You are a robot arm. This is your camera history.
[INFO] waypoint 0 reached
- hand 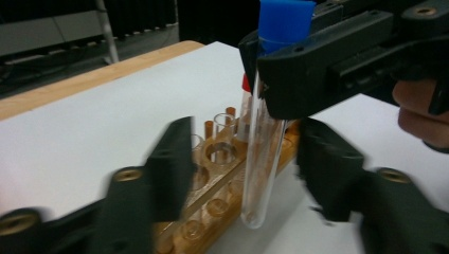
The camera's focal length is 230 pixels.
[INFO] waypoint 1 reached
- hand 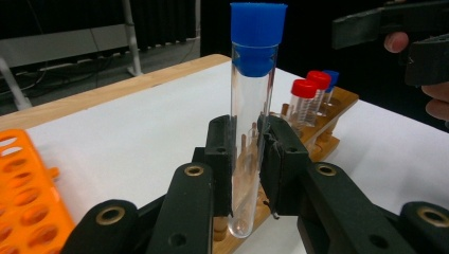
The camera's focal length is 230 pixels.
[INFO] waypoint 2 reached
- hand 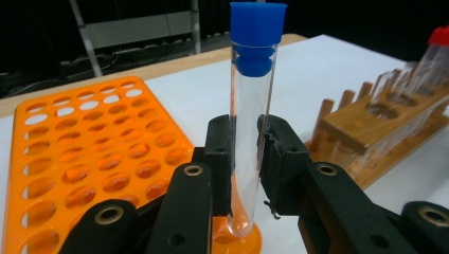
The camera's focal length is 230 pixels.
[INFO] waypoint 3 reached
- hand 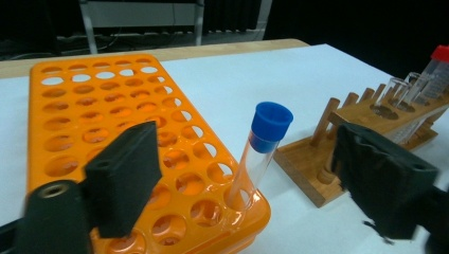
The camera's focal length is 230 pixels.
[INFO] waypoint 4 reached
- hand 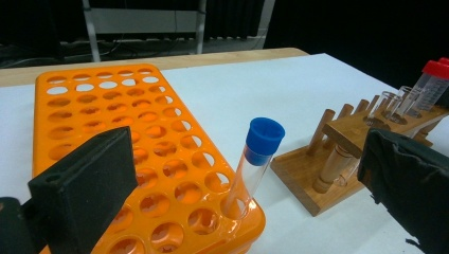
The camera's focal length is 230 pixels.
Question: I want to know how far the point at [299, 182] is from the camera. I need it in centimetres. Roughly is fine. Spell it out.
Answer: Twenty-two centimetres.

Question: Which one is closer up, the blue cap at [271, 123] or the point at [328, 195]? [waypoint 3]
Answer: The blue cap at [271, 123].

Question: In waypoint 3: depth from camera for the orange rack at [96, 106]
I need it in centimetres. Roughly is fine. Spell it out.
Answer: Nineteen centimetres.

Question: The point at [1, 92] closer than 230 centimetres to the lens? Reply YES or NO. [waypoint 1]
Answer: YES.

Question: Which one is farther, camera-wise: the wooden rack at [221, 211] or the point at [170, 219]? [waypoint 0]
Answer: The wooden rack at [221, 211].

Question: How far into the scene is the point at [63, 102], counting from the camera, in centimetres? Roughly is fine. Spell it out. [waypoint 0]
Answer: Thirty-four centimetres.

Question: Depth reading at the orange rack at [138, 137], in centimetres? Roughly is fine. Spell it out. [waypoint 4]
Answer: Nineteen centimetres.

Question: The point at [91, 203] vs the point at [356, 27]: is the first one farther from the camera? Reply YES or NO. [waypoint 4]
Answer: NO.

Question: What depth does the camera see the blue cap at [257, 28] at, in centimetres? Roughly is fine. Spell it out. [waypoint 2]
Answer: Six centimetres.

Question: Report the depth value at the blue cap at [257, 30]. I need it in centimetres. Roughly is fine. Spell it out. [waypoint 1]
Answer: Six centimetres.

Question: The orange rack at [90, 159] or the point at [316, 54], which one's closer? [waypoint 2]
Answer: The orange rack at [90, 159].

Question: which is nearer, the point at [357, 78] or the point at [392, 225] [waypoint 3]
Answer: The point at [392, 225].

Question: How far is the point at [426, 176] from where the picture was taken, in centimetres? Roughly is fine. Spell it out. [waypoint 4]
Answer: Six centimetres.

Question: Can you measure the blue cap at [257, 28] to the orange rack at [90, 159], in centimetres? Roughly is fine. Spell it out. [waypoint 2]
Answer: Seventeen centimetres.

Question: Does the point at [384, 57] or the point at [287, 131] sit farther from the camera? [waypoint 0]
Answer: The point at [287, 131].

